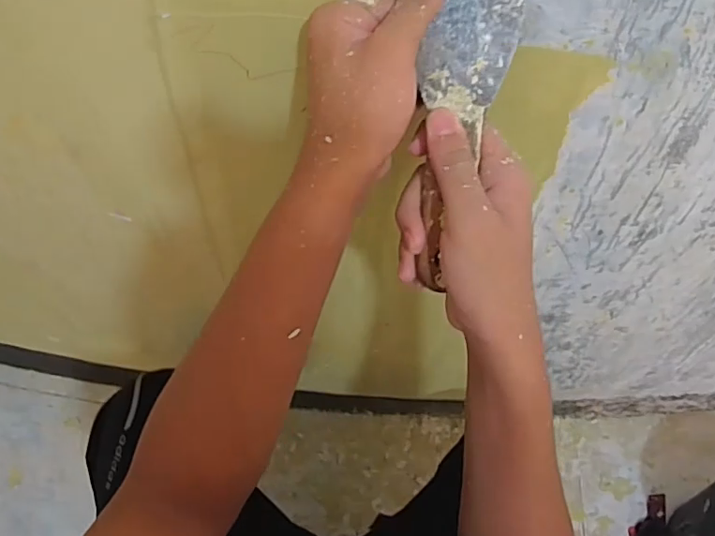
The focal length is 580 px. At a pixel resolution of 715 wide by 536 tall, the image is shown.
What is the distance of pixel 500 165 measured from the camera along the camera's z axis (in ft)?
1.031

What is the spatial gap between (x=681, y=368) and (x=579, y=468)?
0.901 feet

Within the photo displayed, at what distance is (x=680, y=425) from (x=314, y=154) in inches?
40.16

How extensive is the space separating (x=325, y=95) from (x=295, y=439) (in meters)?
0.780

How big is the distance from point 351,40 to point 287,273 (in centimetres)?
13.2

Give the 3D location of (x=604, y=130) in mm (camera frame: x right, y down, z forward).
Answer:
(188, -101, 399)

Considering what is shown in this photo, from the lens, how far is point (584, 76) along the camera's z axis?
356mm

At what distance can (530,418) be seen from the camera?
34.0 cm

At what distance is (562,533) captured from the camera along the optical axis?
0.384m

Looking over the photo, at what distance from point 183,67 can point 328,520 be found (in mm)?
775

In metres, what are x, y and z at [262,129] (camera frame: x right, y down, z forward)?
(-0.072, -0.104, 0.425)

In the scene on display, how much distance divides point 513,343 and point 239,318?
15.7cm

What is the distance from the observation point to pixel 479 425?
14.35 inches

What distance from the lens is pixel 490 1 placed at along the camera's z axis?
295 millimetres

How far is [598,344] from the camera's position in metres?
0.717

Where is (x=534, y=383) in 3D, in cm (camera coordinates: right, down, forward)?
(10.5, 7.1, 33.1)

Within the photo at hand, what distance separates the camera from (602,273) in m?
0.566

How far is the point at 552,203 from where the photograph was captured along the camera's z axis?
478mm
